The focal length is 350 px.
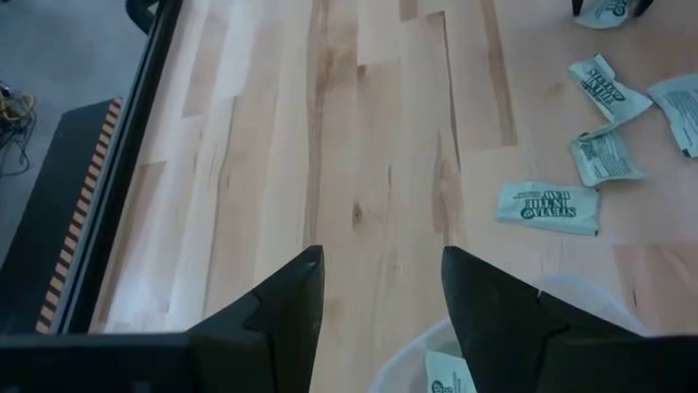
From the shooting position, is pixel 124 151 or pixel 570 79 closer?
pixel 570 79

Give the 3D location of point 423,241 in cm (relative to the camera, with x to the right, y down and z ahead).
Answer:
(5.3, 3.1, 26.2)

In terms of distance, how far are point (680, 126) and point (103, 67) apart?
9.522 ft

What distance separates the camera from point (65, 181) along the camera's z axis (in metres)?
1.942

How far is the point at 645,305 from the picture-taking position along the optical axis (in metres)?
0.204

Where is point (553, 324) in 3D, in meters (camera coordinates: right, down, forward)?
(0.035, 0.022, 0.061)

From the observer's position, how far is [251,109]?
1.232 ft

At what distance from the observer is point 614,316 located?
20.7cm

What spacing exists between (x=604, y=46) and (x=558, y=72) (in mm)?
38

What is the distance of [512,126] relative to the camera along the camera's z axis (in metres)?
0.271

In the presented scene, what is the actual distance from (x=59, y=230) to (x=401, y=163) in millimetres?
2178

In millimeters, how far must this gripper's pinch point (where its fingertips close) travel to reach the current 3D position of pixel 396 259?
159

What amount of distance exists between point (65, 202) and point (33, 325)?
0.627 meters

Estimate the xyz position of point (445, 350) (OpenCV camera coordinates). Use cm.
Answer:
(6.1, 9.9, 23.0)

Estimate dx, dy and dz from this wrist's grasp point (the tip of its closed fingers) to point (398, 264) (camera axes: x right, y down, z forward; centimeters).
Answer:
(2.4, 2.9, 15.3)

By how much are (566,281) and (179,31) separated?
53.0 centimetres

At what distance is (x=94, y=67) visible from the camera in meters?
2.338

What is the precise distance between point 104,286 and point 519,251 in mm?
389

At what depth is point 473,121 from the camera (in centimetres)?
28.3

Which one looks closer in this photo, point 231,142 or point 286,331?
point 286,331

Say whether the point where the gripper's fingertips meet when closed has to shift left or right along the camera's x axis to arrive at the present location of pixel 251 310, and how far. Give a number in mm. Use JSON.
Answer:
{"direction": "left", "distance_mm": 29}

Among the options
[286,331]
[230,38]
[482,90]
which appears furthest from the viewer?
[230,38]

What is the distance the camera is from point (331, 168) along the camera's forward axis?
314 millimetres

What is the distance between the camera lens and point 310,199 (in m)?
0.309

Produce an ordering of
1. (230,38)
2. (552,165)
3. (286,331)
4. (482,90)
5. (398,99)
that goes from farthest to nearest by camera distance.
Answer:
(230,38) > (398,99) > (482,90) > (552,165) > (286,331)

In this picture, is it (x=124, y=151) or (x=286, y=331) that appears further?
(x=124, y=151)

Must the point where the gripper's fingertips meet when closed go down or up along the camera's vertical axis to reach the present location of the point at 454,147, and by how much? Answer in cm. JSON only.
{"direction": "up", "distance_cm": 6.1}
